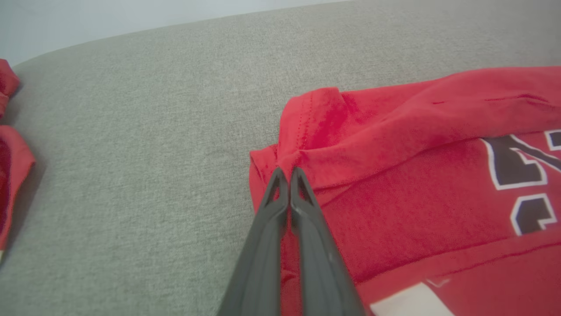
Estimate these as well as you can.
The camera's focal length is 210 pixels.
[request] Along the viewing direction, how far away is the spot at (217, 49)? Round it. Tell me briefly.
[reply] From the lens, the spot at (217, 49) is about 21cm away.
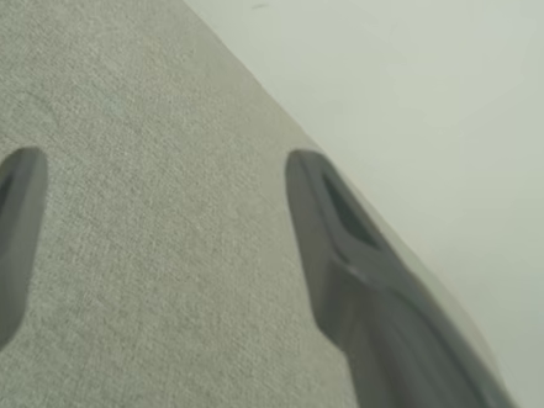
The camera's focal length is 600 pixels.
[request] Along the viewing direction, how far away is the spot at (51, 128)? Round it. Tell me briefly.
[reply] From the lens, the spot at (51, 128) is about 23cm away.
